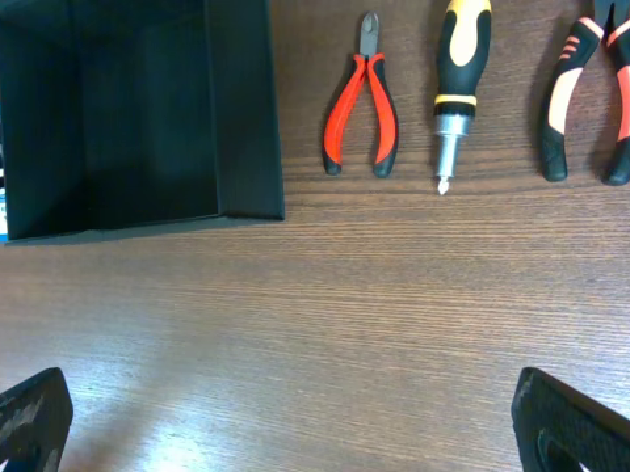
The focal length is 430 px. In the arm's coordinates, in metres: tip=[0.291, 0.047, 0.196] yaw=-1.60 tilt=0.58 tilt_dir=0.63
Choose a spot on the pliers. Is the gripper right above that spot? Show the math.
Pliers: at (629, 39)
Where the gripper would land: (412, 291)
Gap right in the picture ≈ 0.116 m
Gap up in the picture ≈ 0.142 m
Picture right, in the arm's axes = (cos(yaw), sin(yaw)) = (cos(-1.60), sin(-1.60)) = (-0.029, -1.000)
Picture up, in the arm's axes = (-sin(yaw), cos(yaw)) = (1.000, -0.029)
Move = gap right · picture right + gap up · picture up = 0.116 · (-0.029, -1.000) + 0.142 · (1.000, -0.029) = (0.139, -0.120) m
Goal = tip + move = (0.291, 0.047) + (0.139, -0.120) = (0.430, -0.073) m
Distance to move = √(0.139² + (-0.120)²) = 0.184 m
Lined up (within 0.02 m)? 0.184 ≥ 0.02, so no
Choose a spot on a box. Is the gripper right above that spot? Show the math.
Box: at (141, 142)
Where the gripper would land: (412, 291)
Gap right in the picture ≈ -0.233 m
Gap up in the picture ≈ 0.120 m
Picture right, in the arm's axes = (cos(yaw), sin(yaw)) = (cos(-1.60), sin(-1.60)) = (-0.029, -1.000)
Picture up, in the arm's axes = (-sin(yaw), cos(yaw)) = (1.000, -0.029)
Move = gap right · picture right + gap up · picture up = -0.233 · (-0.029, -1.000) + 0.120 · (1.000, -0.029) = (0.127, 0.230) m
Goal = tip + move = (0.291, 0.047) + (0.127, 0.230) = (0.418, 0.277) m
Distance to move = √(0.127² + 0.230²) = 0.263 m
Lined up (within 0.02 m)? 0.263 ≥ 0.02, so no
